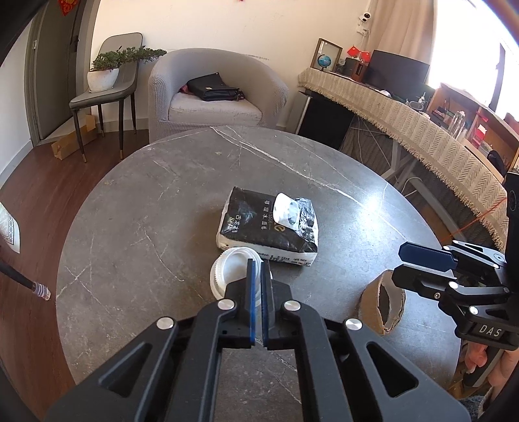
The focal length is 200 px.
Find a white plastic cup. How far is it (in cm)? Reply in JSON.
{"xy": [232, 269], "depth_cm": 12.1}
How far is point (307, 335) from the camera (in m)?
0.061
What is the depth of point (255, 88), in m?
0.995
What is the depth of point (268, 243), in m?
0.135
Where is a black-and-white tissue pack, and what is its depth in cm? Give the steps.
Location: (269, 232)
Opposite edges: (221, 214), (318, 235)
Apparent size = sqrt((318 - 221)^2 + (235 - 214)^2) = 99 px
Actual size: about 7.5 cm
Distance = focal length * actual size / apparent size = 200 * 7.5 / 99 = 15.2 cm
